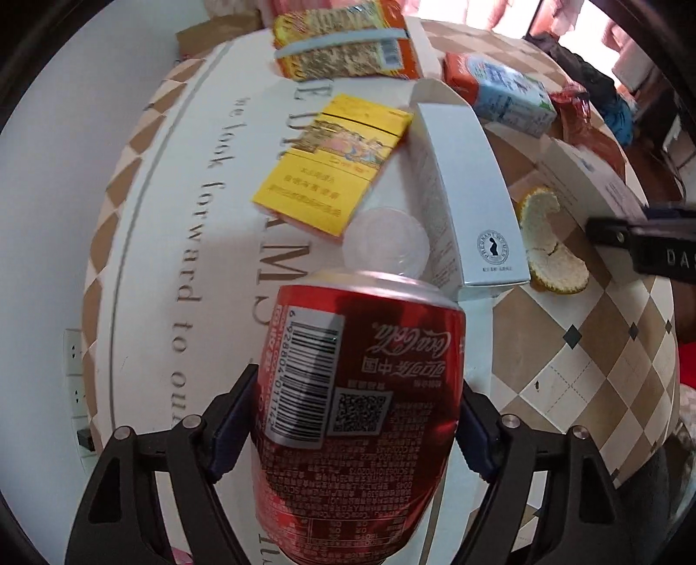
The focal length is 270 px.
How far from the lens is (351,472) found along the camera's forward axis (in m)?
0.066

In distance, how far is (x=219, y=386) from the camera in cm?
11.5

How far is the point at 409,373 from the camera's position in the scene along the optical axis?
70 mm

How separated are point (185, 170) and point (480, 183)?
0.178 m

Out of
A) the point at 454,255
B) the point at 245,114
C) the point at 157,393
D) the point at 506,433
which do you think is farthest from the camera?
the point at 245,114

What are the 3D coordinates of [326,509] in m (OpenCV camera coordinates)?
(-0.007, 0.066, 0.063)

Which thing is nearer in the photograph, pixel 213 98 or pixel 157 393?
pixel 157 393

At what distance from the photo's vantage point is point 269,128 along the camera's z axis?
0.475 ft

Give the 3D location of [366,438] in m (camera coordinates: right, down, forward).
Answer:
(0.005, 0.040, 0.068)

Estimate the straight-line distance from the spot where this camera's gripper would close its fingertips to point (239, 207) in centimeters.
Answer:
10.4

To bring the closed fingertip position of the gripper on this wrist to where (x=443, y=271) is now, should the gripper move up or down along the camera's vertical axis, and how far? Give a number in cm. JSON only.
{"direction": "up", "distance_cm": 4.4}

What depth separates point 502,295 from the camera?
11.7 centimetres

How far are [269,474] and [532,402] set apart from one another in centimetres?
12.4

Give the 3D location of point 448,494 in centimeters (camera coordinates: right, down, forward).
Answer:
(4.8, 9.8, 9.8)

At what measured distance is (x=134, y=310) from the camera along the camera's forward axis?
0.411 feet

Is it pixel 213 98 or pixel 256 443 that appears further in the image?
pixel 213 98

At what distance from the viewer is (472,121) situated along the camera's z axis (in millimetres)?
97

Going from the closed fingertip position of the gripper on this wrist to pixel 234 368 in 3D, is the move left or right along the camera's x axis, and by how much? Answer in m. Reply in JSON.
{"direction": "left", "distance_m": 0.056}

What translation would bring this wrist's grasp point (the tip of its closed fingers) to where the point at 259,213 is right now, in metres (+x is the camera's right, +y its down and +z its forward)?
(-0.048, -0.079, 0.001)

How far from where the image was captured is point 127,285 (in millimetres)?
129

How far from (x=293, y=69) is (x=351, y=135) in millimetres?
99

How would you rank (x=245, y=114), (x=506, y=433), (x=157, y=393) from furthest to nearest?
1. (x=245, y=114)
2. (x=157, y=393)
3. (x=506, y=433)

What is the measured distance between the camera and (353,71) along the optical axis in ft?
0.473

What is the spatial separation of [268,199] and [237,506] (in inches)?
6.36

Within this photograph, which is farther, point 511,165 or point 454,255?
point 511,165

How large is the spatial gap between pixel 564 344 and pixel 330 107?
18.5 cm
